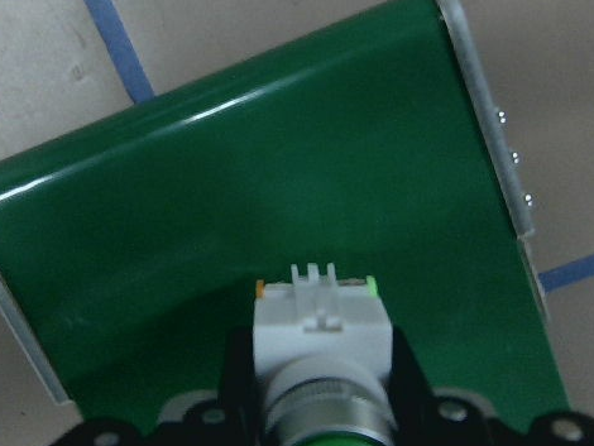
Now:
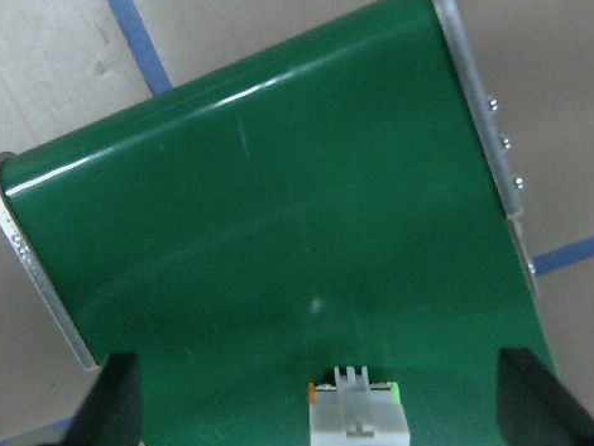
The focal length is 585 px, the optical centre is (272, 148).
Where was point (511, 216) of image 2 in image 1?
[521, 236]
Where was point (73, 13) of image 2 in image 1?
[48, 15]
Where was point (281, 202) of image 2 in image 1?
[272, 220]
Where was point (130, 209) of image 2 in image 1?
[108, 227]
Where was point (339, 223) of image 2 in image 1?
[335, 241]
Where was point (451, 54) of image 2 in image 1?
[457, 61]
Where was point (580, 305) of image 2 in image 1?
[580, 325]
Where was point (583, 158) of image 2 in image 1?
[583, 172]
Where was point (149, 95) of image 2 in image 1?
[130, 103]
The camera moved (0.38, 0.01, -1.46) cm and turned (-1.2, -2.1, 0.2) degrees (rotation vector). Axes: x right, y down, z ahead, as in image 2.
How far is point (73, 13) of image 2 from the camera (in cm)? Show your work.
Match in image 1: (48, 15)
Lens distortion: small
Corrected for the turn = (48, 15) rotated by (1.2, 2.1, -0.2) degrees = (71, 5)
Parallax in y = 5 - 13 = -8 px, too small to triangulate
Depth ≈ 24.7 cm
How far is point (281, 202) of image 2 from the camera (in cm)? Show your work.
Match in image 1: (272, 220)
Lens distortion: small
Corrected for the turn = (272, 220) rotated by (1.2, 2.1, -0.2) degrees = (294, 208)
Parallax in x = 294 - 281 = 13 px
Pixels from centre = 294 - 272 = 22 px
Depth = (focal length · move right - pixels from centre · move ahead) / parallax = (585 · 0.38 - 22 · (-1.46)) / 13 = (222.3 - (-32.12)) / 13 = 254.42 / 13 = 19.6 cm
